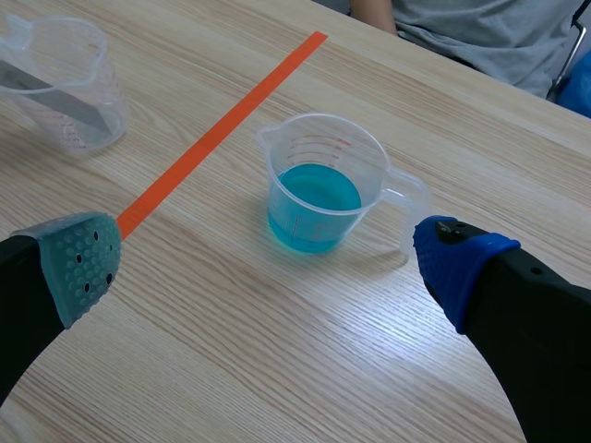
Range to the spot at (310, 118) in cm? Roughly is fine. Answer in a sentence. Relative to the camera, the spot at (310, 118) sits at a depth of 28cm.
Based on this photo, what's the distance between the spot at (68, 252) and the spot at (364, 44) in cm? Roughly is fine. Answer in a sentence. The distance of the spot at (68, 252) from the spot at (364, 44) is about 49cm.
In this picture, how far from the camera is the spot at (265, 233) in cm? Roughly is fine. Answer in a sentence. The z-distance from the camera to the spot at (265, 233) is 32cm.
